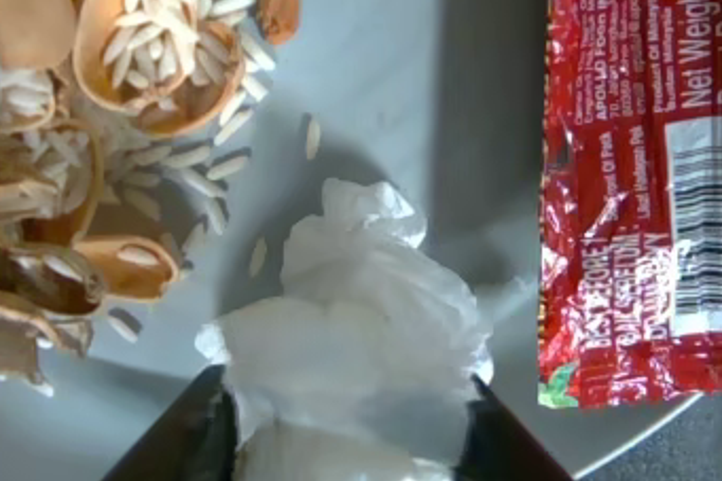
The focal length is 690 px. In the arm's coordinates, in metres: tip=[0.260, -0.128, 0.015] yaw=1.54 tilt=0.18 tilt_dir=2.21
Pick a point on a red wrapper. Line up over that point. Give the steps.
Red wrapper: pixel (714, 248)
Where the gripper would land: (337, 400)
Error right in the picture ≈ 0.055 m
Error up in the picture ≈ 0.019 m
Picture right, in the arm's axes = (cos(yaw), sin(yaw)) = (cos(1.54), sin(1.54)) = (0.031, 1.000)
Picture up, in the arm's axes = (-sin(yaw), cos(yaw)) = (-1.000, 0.031)
Move = error right · picture right + error up · picture up = 0.055 · (0.031, 1.000) + 0.019 · (-1.000, 0.031) = (-0.017, 0.056) m
Target = tip + move = (0.260, -0.128) + (-0.017, 0.056) = (0.243, -0.072) m
Distance to move = √((-0.017)² + 0.056²) = 0.059 m
Lined up to begin with (within 0.02 m)? 0.059 ≥ 0.02, so no
